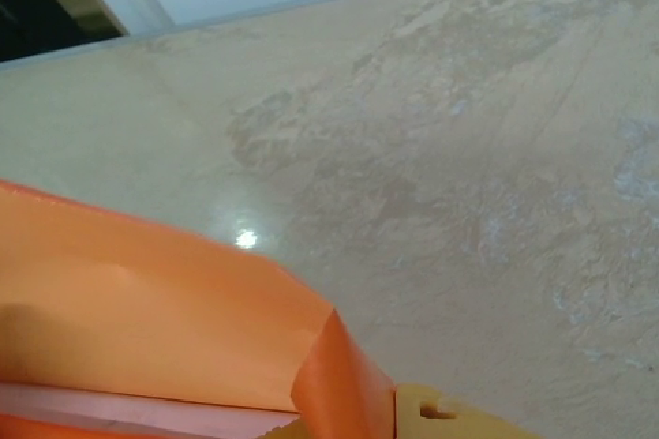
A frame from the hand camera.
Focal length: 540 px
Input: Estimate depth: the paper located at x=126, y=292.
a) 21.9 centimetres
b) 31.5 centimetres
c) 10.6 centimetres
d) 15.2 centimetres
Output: c)
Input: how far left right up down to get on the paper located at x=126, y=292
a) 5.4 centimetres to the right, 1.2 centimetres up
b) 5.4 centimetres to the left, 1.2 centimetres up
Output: b)
